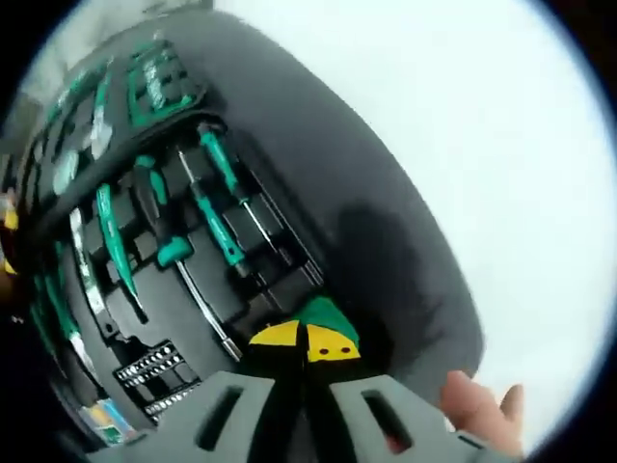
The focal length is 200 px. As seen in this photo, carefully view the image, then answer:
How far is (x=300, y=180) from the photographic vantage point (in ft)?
0.59

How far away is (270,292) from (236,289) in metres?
0.02

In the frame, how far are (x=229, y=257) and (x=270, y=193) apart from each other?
58mm

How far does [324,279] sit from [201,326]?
0.10m

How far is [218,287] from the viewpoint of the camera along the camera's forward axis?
12.8 cm

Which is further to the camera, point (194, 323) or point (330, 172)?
point (330, 172)

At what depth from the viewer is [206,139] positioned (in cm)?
14.7

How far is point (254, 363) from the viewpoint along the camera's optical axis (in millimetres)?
65

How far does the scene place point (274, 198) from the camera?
15.5 centimetres

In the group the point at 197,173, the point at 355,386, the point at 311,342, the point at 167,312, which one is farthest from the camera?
the point at 197,173

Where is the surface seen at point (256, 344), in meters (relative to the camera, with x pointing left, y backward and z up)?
(0.023, -0.082, -0.052)

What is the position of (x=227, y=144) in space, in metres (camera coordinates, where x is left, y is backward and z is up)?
(0.070, -0.155, 0.076)

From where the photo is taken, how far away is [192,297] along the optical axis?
0.394 feet

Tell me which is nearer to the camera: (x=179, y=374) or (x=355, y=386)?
(x=355, y=386)

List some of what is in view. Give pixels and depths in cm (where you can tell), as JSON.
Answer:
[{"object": "bit rack", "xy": [149, 365]}, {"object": "white table", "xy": [463, 145]}, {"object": "open toolbox", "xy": [289, 164], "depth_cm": 18.3}]

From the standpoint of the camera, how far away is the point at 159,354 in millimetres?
99

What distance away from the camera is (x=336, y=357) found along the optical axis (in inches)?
3.08
